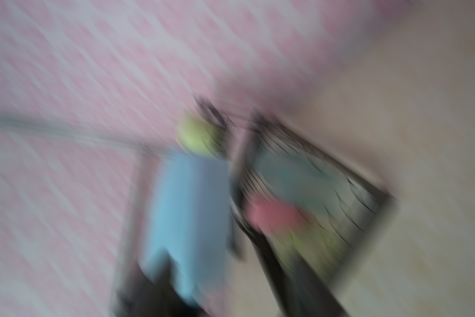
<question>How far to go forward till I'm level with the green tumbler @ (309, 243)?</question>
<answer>approximately 6.6 inches</answer>
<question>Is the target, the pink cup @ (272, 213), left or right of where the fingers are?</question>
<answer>right</answer>
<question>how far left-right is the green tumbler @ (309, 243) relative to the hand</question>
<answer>5.4 inches right</answer>
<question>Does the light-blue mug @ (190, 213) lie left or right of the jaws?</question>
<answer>left</answer>
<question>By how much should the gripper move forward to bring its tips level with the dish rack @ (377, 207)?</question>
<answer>approximately 6.1 inches</answer>
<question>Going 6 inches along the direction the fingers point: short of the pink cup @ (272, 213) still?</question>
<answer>yes</answer>
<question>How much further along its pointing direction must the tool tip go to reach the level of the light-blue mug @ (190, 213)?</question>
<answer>approximately 1.7 inches</answer>
